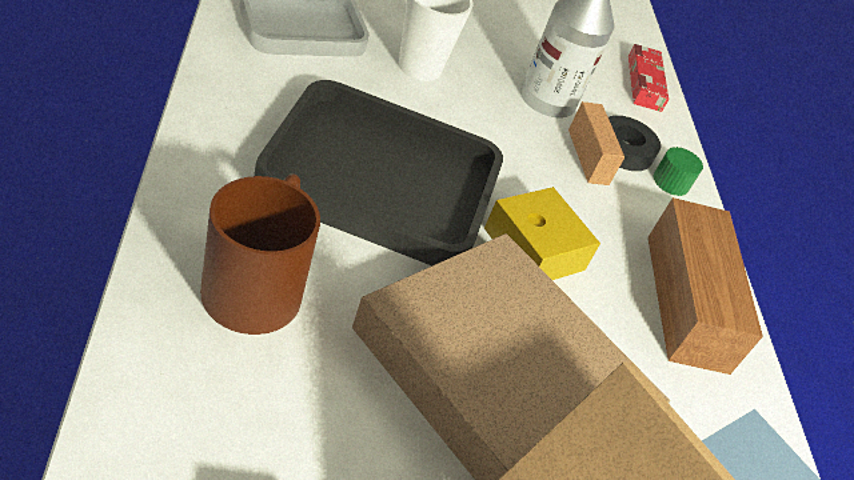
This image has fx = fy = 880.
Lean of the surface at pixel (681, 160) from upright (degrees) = 89
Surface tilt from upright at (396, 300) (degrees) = 90
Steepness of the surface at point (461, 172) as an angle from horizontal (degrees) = 0
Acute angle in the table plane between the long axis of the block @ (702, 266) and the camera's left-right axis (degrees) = 86
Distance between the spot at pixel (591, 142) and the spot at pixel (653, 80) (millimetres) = 180
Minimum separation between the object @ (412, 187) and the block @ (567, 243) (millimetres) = 4
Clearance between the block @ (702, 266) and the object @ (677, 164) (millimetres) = 72
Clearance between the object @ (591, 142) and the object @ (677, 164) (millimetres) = 55
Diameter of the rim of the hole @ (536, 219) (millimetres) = 16
